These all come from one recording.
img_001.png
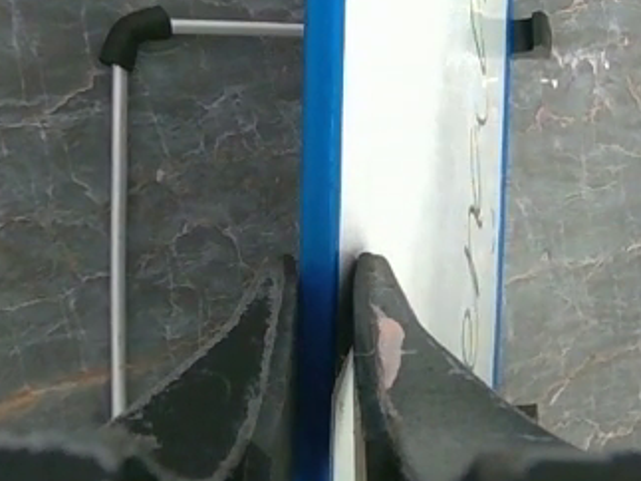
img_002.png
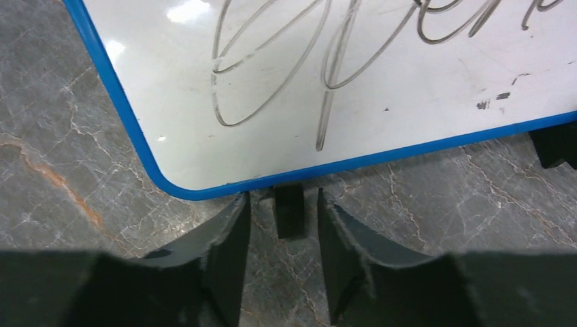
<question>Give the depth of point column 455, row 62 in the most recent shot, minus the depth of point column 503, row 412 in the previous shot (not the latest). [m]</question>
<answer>0.041 m</answer>
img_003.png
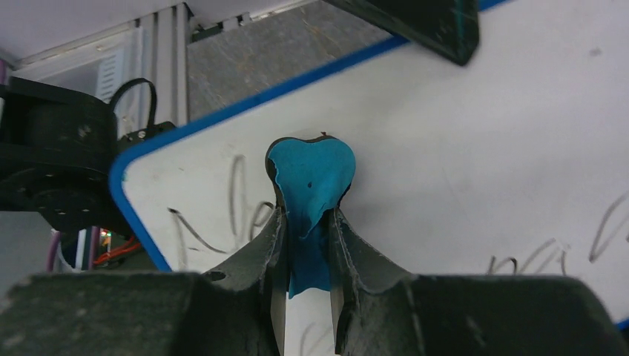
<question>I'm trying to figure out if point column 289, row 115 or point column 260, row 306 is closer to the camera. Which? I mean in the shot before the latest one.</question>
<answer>point column 289, row 115</answer>
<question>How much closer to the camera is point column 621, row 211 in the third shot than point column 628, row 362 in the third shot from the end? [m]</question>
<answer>0.226 m</answer>
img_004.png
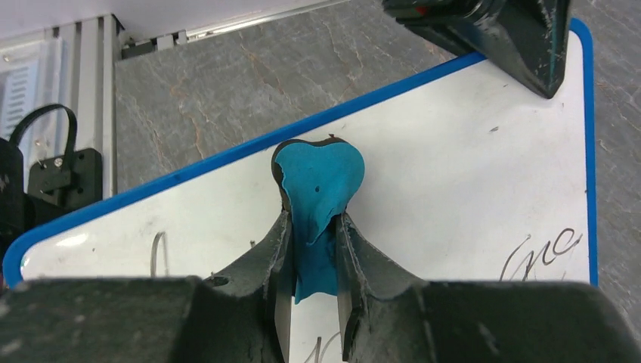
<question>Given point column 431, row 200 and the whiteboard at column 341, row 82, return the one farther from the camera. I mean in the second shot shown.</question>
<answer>point column 431, row 200</answer>
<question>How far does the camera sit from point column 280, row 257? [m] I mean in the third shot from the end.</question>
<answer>around 0.157 m</answer>
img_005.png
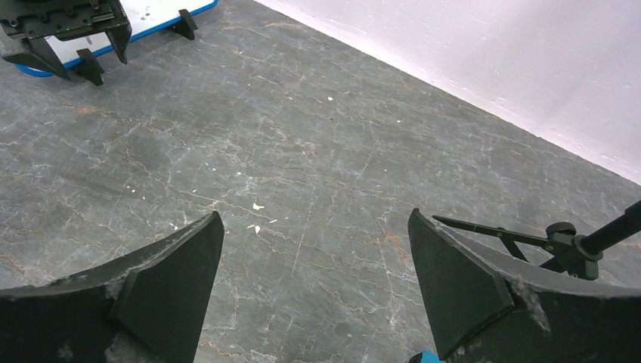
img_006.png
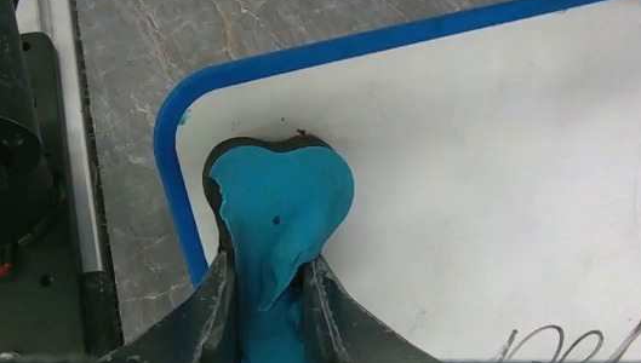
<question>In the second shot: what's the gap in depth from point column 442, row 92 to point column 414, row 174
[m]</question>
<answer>around 0.035 m</answer>
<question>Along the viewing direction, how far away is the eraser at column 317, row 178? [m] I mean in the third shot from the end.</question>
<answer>around 0.133 m</answer>
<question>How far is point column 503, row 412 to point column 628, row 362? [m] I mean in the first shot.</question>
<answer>around 0.347 m</answer>
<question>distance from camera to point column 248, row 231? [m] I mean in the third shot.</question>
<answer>around 0.162 m</answer>
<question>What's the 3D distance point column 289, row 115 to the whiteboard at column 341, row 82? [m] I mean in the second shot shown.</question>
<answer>around 0.026 m</answer>
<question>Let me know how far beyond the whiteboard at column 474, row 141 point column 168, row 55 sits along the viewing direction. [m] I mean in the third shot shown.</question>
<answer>around 0.263 m</answer>
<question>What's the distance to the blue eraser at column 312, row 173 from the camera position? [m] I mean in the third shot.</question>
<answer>around 0.133 m</answer>
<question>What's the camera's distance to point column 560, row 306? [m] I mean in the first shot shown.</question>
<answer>around 0.379 m</answer>
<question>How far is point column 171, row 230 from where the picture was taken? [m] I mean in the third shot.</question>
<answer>around 0.159 m</answer>
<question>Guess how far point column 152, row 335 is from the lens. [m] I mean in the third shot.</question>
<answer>around 0.033 m</answer>
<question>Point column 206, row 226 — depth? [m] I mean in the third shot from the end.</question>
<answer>around 0.147 m</answer>
